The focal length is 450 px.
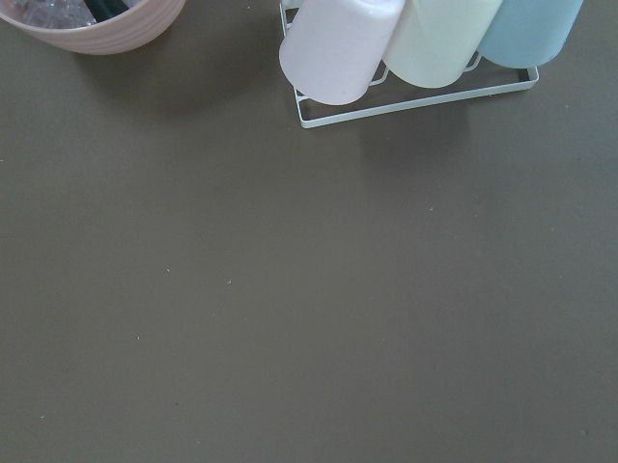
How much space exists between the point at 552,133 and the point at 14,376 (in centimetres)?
54.4

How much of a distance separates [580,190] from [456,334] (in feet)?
0.58

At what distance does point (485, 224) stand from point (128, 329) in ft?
1.11

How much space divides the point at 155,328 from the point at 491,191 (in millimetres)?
331

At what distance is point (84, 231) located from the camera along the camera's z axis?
0.42m

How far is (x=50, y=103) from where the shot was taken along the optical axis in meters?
0.45

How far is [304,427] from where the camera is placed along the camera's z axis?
1.270 feet

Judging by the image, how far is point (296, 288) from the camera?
0.41 metres

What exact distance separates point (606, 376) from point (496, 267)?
0.13 meters

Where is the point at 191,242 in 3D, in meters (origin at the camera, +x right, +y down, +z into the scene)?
(-0.110, 0.008, 0.418)

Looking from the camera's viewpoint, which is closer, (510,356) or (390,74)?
(510,356)

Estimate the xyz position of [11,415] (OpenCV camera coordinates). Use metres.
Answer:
(-0.267, 0.162, 0.399)

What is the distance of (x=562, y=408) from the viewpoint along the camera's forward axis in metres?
0.38

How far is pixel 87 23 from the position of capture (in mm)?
408

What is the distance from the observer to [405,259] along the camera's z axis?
0.41 m

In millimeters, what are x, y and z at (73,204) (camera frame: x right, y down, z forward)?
(-225, -28, 429)

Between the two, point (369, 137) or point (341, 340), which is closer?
point (341, 340)

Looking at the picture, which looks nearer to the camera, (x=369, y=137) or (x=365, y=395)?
(x=365, y=395)

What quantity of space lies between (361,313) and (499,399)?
5.43 inches

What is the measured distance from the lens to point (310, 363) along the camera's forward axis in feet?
1.30

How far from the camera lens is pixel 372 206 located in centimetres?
41.7
